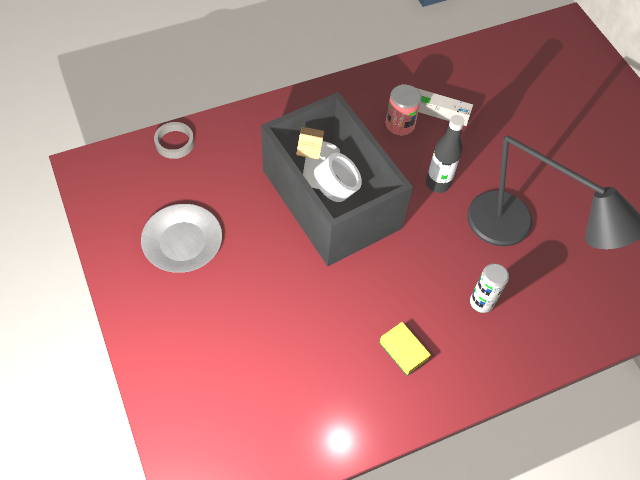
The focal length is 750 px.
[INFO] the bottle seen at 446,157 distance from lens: 5.4 ft.
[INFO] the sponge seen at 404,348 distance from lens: 5.0 ft.
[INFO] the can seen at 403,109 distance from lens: 5.8 ft.
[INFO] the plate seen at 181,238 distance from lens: 5.5 ft.
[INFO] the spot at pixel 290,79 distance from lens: 9.8 ft.
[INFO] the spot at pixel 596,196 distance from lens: 4.6 ft.
